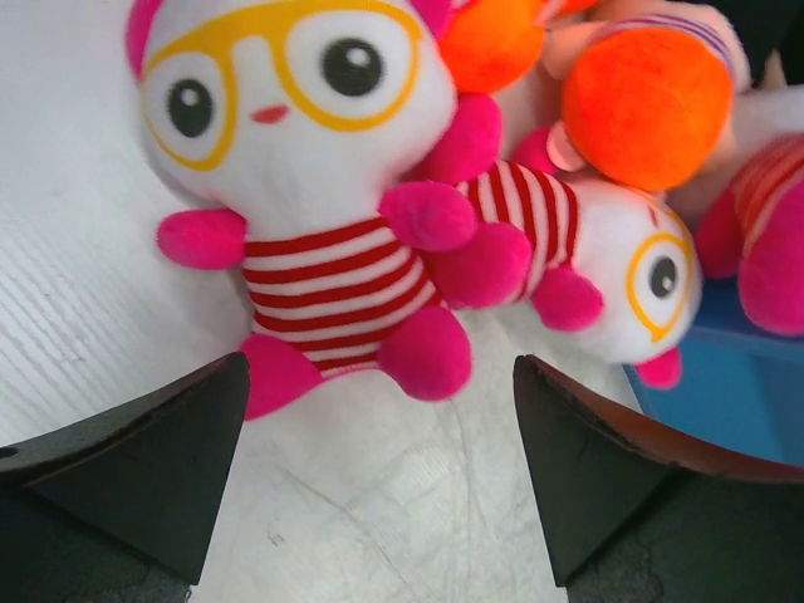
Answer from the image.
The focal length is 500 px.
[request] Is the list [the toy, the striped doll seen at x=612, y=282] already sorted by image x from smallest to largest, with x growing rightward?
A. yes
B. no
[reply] A.
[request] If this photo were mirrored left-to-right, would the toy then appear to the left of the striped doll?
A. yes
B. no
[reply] B.
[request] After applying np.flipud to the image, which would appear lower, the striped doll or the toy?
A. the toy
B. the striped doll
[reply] A.
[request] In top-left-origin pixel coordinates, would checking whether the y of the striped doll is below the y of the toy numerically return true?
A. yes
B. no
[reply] B.
